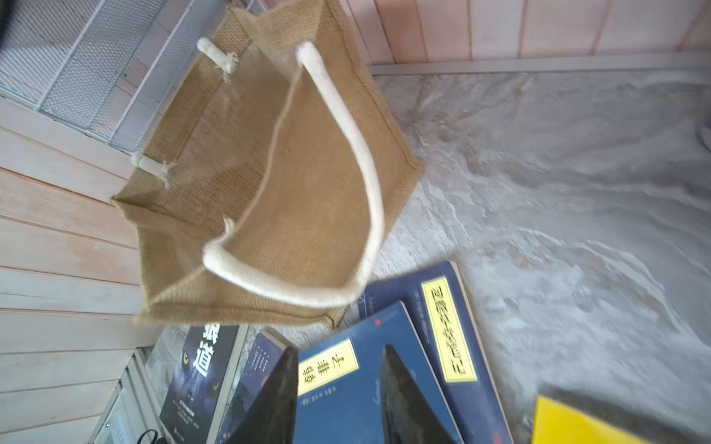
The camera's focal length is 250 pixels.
In a photo editor, should I drag the navy book @ (430, 292) left or right to bring it horizontally closer to the yellow book @ (564, 426)? right
To bring the yellow book @ (564, 426) within the gripper's grasp, should the gripper travel toward the camera image's right side? yes
